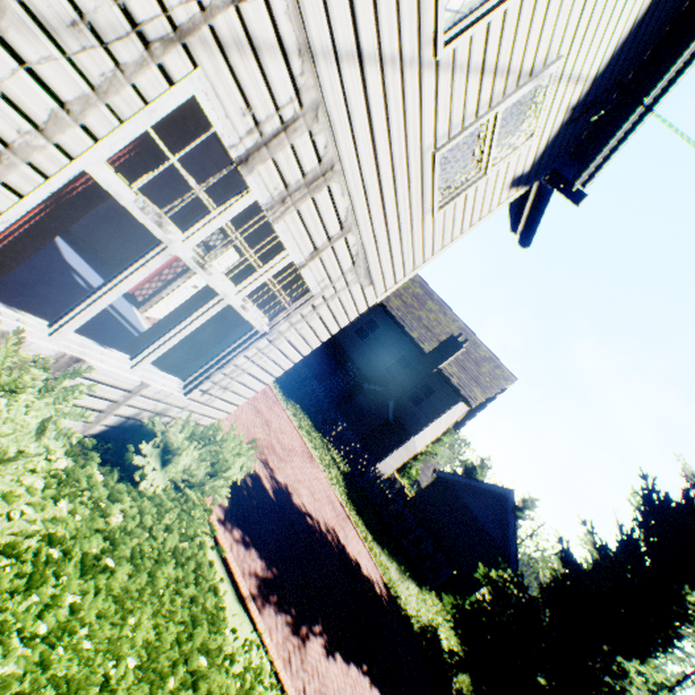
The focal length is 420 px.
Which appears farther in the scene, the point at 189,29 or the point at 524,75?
the point at 524,75

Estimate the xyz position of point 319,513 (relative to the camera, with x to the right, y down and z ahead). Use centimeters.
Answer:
(-80, 479, 1197)

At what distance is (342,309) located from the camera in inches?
222

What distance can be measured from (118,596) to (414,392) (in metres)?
21.7

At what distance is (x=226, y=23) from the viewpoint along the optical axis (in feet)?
7.36

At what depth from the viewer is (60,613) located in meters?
2.55

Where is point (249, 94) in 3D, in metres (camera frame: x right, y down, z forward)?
(-0.60, -1.54, 2.61)

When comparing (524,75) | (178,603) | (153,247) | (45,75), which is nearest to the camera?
(45,75)

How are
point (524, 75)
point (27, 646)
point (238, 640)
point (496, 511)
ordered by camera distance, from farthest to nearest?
point (496, 511) → point (238, 640) → point (524, 75) → point (27, 646)

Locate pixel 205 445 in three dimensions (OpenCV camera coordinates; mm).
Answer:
(-1772, 1218, 5161)

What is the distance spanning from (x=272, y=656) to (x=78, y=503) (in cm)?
364

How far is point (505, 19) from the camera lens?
3.46 meters

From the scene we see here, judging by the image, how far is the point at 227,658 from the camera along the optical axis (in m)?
4.37

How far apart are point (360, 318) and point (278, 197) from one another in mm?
22095

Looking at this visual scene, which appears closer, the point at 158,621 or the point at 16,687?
the point at 16,687

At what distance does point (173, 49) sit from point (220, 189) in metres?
6.78

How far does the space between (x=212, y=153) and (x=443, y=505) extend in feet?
63.5

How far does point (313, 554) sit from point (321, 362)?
16.1 metres

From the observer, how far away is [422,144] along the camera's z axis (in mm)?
4018

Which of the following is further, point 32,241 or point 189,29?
point 32,241

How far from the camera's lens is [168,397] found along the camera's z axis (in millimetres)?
4660

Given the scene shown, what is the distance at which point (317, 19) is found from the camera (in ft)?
8.28

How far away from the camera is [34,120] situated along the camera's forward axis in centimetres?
204
